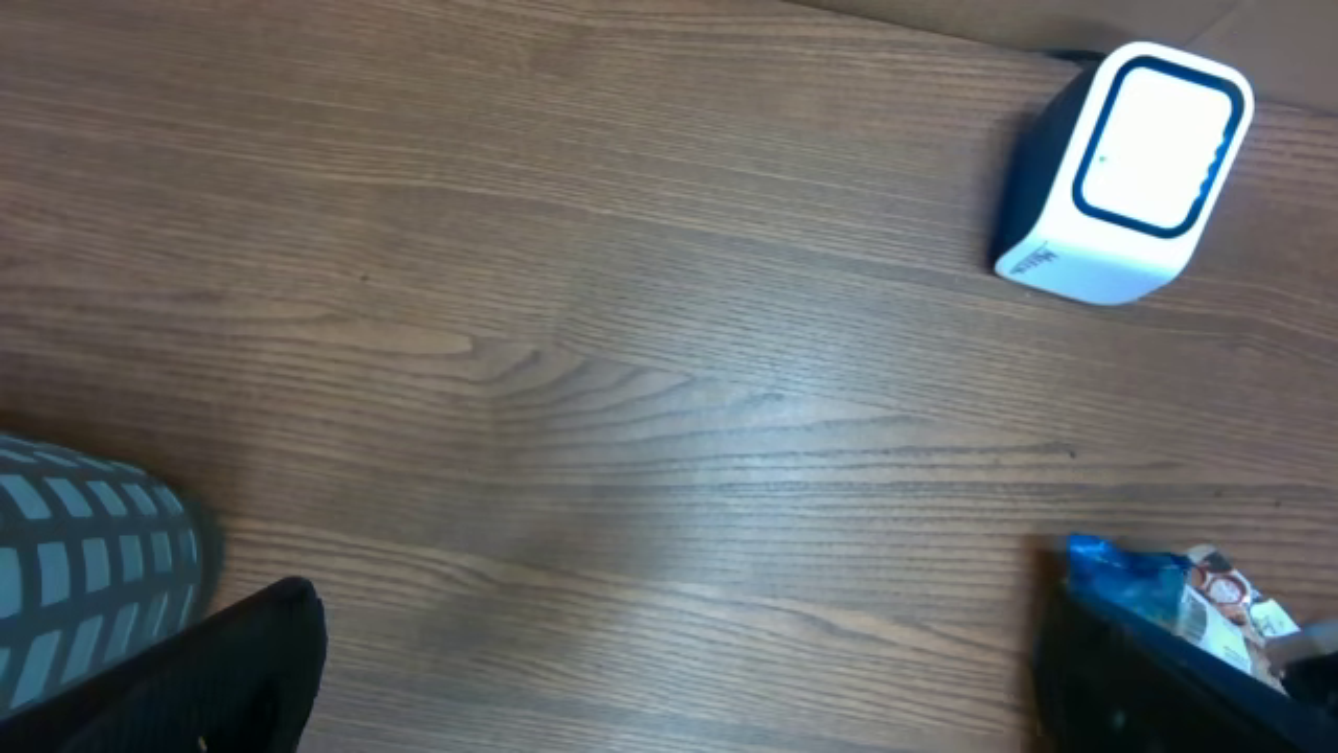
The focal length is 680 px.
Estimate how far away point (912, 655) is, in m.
0.397
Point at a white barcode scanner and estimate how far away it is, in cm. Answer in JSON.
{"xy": [1132, 145], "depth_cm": 36.2}
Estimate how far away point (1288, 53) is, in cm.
41.9
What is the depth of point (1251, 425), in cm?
42.9
